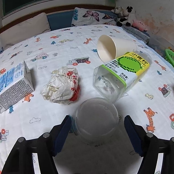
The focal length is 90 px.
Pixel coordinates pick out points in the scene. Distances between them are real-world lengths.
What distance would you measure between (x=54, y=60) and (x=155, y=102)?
252 mm

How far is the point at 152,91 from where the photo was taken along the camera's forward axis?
0.544ft

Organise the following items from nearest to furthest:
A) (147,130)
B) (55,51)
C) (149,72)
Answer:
(147,130) < (149,72) < (55,51)

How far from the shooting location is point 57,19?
86.6 cm

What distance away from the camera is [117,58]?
6.03 inches

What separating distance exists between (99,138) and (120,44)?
0.178 meters

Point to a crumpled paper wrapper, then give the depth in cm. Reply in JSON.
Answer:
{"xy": [62, 87], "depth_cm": 11.2}

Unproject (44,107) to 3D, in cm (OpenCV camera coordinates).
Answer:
(-7.3, 3.2, 14.4)

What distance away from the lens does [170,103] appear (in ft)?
0.476

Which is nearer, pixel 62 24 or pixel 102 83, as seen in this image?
pixel 102 83

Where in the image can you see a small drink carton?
(10, 87)

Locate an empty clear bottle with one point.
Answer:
[120, 76]

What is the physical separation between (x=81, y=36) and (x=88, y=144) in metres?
0.352

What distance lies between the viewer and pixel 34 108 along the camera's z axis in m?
0.141

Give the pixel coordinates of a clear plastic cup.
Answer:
(96, 117)

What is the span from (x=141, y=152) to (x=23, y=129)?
165 millimetres

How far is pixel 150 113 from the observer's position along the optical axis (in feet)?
0.440

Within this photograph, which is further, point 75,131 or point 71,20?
point 71,20

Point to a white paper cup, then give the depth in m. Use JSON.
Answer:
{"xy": [112, 48], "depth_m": 0.197}

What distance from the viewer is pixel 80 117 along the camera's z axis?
106 millimetres

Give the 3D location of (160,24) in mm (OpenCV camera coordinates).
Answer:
(846, -786, 666)

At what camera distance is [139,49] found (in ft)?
0.936
